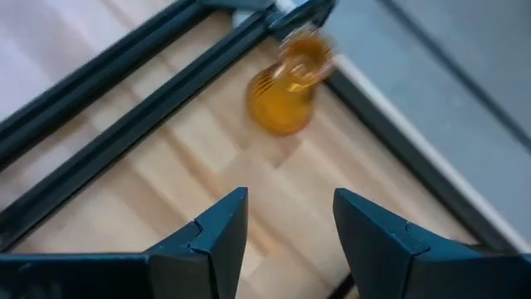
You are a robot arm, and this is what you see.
### If the hand keeps moving straight where it points, how far until the fingertips are level with the amber candle stick holder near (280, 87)?
112 millimeters

### Up or down in the image to point at the amber candle stick holder?
Up

